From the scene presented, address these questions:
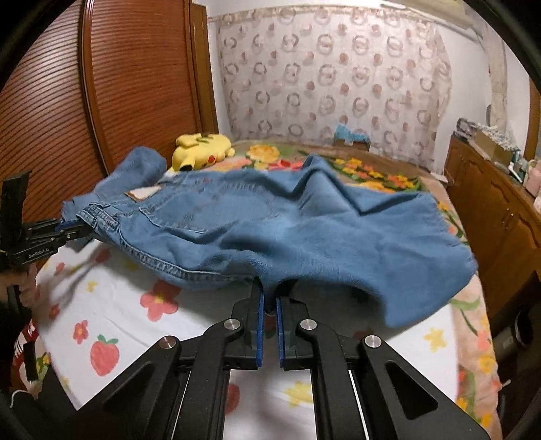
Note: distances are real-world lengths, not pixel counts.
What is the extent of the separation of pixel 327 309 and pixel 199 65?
1503mm

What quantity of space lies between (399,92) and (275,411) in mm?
2131

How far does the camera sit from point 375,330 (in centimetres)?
15.6

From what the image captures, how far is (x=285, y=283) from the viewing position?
0.360 ft

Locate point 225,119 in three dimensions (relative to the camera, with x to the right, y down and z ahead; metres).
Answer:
(-0.461, -1.281, 2.085)

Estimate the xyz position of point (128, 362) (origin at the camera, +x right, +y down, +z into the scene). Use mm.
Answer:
(-132, 124, 140)

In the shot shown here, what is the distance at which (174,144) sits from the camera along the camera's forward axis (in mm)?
1038

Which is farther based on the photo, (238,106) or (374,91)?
(238,106)

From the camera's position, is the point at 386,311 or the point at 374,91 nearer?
the point at 386,311

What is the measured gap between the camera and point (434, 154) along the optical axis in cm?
140.5

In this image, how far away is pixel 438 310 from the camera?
16.0 cm

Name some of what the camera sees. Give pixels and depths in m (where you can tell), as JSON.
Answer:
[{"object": "yellow plush toy", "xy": [203, 149], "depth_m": 1.002}, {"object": "wooden cabinet", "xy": [490, 203]}]

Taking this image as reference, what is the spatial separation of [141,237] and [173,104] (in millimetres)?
1092

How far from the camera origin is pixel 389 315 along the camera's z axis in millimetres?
138

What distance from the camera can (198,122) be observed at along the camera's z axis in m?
1.160

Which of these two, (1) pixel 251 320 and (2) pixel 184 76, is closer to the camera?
(1) pixel 251 320

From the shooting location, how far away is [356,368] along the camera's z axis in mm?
63

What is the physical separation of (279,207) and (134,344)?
0.218m
